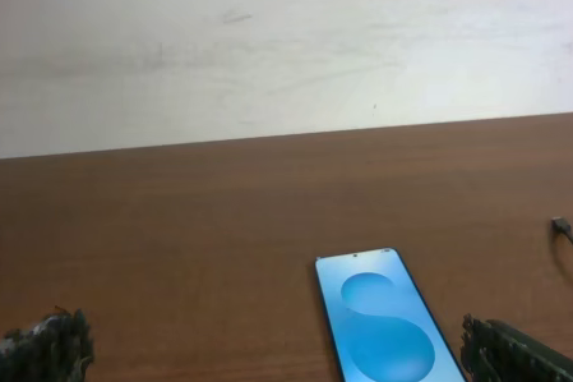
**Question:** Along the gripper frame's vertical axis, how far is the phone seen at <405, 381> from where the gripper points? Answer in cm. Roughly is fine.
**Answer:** down by 15 centimeters

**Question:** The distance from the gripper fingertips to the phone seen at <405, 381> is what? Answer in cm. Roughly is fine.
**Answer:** 20 centimeters

